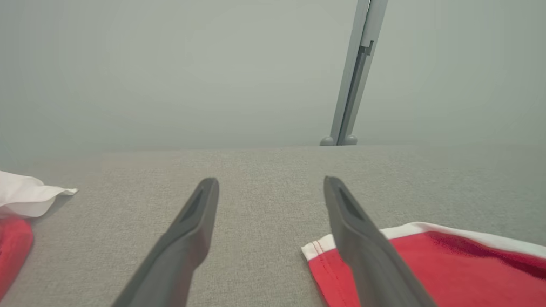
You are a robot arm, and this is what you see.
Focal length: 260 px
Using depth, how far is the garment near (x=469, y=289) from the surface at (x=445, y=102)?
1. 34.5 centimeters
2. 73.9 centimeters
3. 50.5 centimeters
2
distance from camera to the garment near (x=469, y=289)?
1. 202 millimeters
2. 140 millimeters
1
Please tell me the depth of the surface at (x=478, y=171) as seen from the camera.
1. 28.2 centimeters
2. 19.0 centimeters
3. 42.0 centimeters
3
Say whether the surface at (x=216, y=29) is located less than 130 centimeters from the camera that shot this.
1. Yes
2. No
1
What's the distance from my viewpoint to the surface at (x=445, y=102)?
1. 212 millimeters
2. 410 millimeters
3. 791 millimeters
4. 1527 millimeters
3
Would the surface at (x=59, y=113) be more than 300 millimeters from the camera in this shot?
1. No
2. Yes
2
